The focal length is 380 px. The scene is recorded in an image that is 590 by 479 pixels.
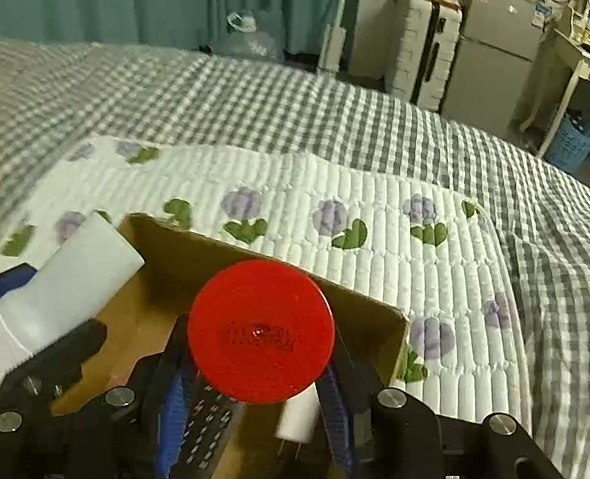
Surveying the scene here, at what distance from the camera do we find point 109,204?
39.8 centimetres

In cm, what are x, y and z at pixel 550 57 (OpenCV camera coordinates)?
(144.6, -96.7, 157.1)

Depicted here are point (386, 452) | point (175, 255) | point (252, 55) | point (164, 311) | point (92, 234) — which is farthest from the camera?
point (252, 55)

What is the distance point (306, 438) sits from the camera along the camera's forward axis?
0.810ft

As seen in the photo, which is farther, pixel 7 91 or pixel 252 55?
pixel 252 55

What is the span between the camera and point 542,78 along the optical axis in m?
1.696

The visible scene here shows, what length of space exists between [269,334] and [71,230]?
0.365 m

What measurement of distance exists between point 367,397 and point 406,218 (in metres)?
0.363

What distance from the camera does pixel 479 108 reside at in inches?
68.89

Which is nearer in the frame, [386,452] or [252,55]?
[386,452]

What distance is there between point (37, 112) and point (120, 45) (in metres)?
0.258

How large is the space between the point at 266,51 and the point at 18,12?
108.4cm

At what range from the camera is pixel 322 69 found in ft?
6.855

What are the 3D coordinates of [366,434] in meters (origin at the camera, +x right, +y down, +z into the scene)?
(0.016, 0.040, 0.071)

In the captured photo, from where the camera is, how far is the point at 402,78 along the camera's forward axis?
1.704m

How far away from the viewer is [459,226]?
413mm

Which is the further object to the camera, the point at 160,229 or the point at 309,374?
the point at 160,229

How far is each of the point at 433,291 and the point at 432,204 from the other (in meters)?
0.122

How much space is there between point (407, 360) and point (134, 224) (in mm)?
255

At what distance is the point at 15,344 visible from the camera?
0.398ft

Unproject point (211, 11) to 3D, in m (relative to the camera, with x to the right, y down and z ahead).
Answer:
(-0.484, -1.404, 1.997)

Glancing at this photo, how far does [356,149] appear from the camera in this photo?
481 mm

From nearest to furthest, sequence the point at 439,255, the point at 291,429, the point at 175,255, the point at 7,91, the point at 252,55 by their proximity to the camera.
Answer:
1. the point at 291,429
2. the point at 175,255
3. the point at 439,255
4. the point at 7,91
5. the point at 252,55
